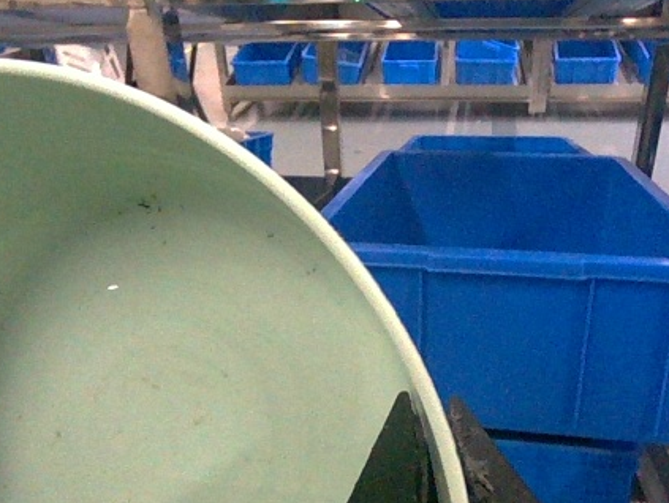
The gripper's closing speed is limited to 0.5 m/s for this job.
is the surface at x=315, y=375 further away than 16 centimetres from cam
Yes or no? no
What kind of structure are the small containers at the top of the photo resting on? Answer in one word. Rack
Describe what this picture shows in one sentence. A pale green bowl is held close to the camera in front of a large blue plastic bin, with metal racks and more blue bins in the background.
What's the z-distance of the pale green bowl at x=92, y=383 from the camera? Its depth is about 12.2 centimetres.
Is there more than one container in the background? Yes, there are several.
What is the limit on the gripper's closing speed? 0.5 m/s
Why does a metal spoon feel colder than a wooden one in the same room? Metal conducts heat away from your hand faster than wood does.
